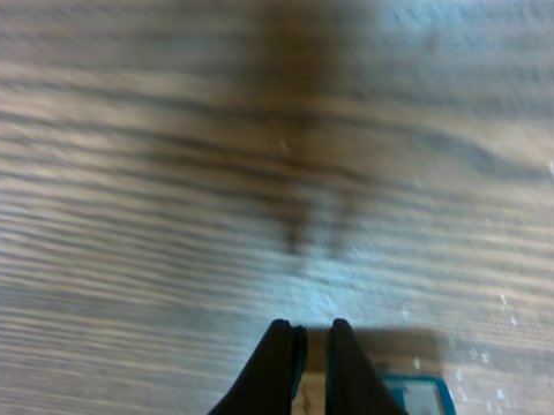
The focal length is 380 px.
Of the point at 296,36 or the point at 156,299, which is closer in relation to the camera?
the point at 296,36

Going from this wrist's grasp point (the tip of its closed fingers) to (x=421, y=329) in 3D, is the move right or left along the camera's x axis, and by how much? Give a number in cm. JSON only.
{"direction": "right", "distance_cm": 4.2}

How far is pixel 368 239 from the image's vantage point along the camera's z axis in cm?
10.8

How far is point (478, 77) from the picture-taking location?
87 mm

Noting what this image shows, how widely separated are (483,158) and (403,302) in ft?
0.164

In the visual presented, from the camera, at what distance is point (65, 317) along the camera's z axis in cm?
13.4

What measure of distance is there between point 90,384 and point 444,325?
132 millimetres

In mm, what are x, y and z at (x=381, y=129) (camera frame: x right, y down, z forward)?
(27, -20, 95)

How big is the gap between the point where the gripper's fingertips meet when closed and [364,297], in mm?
32

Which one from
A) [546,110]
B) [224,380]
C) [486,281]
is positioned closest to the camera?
[546,110]

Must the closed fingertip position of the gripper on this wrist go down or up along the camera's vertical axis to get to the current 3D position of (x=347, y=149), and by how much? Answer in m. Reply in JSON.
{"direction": "up", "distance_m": 0.049}

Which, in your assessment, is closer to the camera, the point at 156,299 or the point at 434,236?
the point at 434,236

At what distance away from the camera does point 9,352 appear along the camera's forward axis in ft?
0.472

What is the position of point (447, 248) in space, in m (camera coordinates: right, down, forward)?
(0.050, 0.012, 0.107)

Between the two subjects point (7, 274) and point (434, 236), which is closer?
point (434, 236)

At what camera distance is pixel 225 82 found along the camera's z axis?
0.314 feet

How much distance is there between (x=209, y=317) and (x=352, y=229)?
0.057 metres

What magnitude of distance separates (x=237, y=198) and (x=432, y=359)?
85mm

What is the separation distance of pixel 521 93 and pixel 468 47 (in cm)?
1.8

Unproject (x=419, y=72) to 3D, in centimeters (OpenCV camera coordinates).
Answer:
(3.5, -3.3, 8.9)

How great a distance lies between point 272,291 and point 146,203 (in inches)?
1.84

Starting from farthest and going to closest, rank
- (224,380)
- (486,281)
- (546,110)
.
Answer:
(224,380) → (486,281) → (546,110)

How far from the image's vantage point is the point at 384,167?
0.326 feet

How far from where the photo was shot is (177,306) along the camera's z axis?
0.127 m

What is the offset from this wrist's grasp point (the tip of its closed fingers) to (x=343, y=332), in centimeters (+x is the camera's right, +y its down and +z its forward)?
(0.9, -0.6, -1.3)

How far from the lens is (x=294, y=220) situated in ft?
0.357

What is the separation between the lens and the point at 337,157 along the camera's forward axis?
0.327 feet
